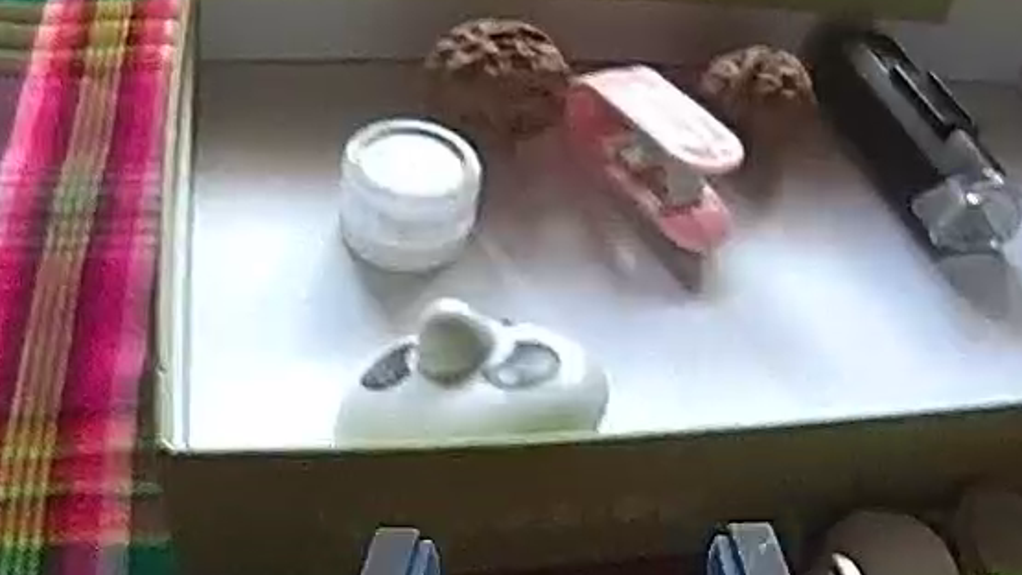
Toward the green-rimmed box seen at 818,369, the pink stapler-like clip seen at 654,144 must move in the image in this vertical direction: down.
If the green-rimmed box seen at 818,369 were picked up and set down at the pink stapler-like clip, it would have traveled across the image to the left.
